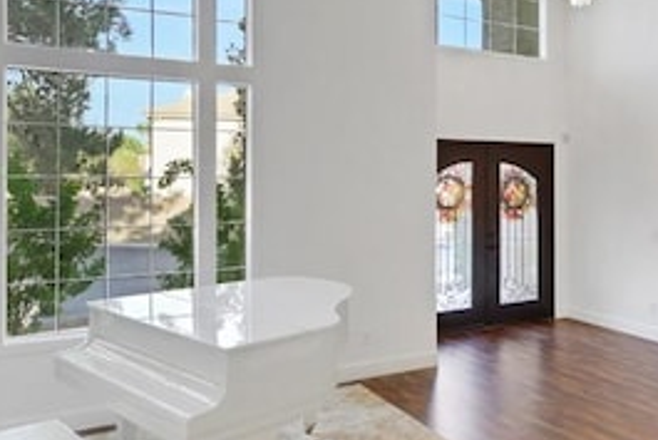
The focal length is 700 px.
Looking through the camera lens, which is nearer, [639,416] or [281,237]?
[639,416]

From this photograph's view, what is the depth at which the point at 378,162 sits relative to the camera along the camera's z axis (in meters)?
5.74

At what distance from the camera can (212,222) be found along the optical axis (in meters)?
5.32

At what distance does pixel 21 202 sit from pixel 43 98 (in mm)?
686

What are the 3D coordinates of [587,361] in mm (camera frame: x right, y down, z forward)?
(2315, 1258, 5995)

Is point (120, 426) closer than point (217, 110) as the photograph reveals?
Yes

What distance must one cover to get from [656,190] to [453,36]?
8.75 feet

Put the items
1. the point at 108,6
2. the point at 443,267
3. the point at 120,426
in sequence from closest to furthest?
the point at 120,426 < the point at 108,6 < the point at 443,267

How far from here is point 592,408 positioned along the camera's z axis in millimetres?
4824

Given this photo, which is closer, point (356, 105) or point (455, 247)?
point (356, 105)

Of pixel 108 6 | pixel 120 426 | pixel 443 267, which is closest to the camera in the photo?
pixel 120 426

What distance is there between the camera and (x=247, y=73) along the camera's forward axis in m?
5.32

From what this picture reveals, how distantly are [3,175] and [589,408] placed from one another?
164 inches

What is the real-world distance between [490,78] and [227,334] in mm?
5083

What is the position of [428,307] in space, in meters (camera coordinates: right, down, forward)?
(0.89, 0.73, 6.01)

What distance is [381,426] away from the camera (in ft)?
15.5

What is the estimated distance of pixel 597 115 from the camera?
7189mm

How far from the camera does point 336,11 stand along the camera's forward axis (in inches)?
218

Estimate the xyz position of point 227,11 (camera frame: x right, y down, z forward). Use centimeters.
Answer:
(-72, -157, 531)

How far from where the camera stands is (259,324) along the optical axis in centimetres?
335

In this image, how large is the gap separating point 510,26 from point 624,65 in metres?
1.41

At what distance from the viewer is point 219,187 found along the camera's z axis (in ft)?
17.6

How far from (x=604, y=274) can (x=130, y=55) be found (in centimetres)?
515
